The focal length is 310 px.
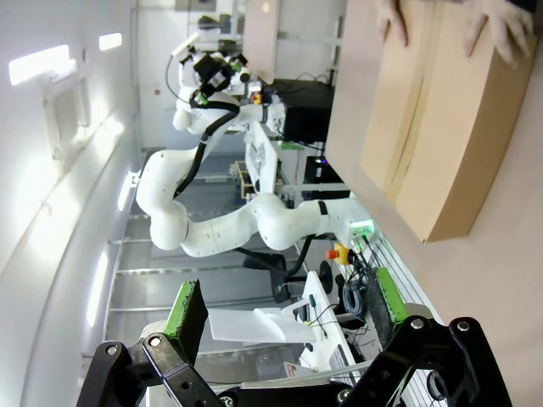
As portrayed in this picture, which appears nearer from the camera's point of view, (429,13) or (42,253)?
(429,13)

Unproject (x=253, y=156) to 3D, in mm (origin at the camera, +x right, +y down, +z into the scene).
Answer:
(-160, -451, 2563)

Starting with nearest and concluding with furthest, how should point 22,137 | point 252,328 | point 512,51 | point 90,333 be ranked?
point 512,51
point 252,328
point 22,137
point 90,333

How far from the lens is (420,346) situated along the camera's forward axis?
0.082 meters

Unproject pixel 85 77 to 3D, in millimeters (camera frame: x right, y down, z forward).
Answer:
(-2049, -1454, 2732)

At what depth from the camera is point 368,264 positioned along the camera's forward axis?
101.7cm

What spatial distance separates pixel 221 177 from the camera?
536.7 cm

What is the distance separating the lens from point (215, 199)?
5.002m

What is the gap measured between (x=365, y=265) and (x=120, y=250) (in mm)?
3447

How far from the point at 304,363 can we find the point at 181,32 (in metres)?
5.511

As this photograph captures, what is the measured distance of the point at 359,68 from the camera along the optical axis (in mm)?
766

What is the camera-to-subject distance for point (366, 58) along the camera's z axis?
28.41 inches

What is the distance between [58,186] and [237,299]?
217.1 centimetres

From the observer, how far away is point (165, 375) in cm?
8.1

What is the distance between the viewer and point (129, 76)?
14.818 ft

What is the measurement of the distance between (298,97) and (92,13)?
2929 millimetres

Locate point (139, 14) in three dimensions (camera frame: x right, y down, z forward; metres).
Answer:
(-2.390, -3.520, 4.419)

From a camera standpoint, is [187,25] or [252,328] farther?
[187,25]

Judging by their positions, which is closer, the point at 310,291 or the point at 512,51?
the point at 512,51

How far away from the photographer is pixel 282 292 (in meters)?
2.866

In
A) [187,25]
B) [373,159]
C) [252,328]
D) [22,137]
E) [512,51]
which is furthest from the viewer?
[187,25]

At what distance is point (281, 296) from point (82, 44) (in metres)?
3.462

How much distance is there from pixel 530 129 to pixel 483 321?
31.8 cm
